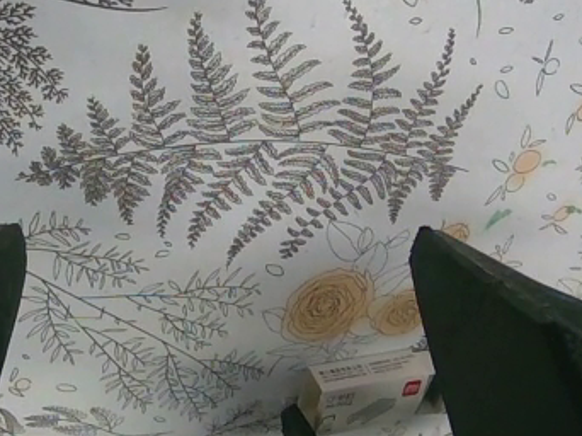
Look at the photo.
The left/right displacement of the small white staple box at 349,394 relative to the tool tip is 5.6 cm right.
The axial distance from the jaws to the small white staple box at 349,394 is 2.8 cm.
